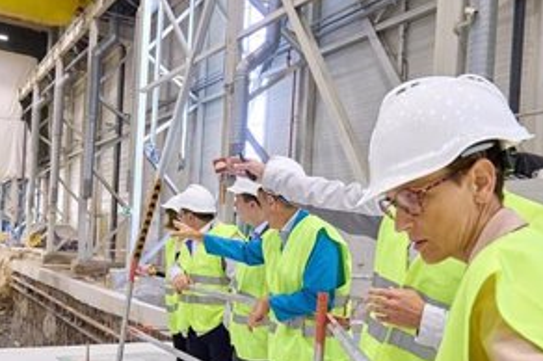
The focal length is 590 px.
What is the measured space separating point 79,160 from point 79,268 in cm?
837

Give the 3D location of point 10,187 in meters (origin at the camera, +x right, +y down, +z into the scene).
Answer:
(-10.26, 0.30, 22.68)

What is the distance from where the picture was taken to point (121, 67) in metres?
15.7

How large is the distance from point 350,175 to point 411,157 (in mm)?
7250

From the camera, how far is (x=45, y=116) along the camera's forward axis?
21.0 metres

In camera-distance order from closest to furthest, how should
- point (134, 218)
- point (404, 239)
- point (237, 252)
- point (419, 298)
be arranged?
point (419, 298), point (404, 239), point (237, 252), point (134, 218)

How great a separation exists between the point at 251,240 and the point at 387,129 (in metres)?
2.54

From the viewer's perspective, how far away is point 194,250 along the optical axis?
14.4 ft

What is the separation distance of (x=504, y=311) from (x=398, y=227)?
0.36m

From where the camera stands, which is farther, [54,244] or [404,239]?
[54,244]

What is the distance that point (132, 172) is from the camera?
942 centimetres

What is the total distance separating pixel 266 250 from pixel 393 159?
1993 mm

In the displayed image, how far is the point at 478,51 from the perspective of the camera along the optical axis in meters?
4.24

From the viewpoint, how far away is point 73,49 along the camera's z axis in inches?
586

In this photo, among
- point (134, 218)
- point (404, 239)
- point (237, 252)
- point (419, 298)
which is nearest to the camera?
point (419, 298)

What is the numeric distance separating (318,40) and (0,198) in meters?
18.8

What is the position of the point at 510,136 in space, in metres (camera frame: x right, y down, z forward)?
(0.40, -0.07, 1.05)

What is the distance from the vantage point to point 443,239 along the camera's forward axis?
107 cm

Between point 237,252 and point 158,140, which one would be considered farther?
point 158,140

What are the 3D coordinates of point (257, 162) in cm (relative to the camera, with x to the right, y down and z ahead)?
(-8, -8, 306)

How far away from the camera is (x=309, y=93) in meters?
8.96

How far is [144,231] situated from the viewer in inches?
218
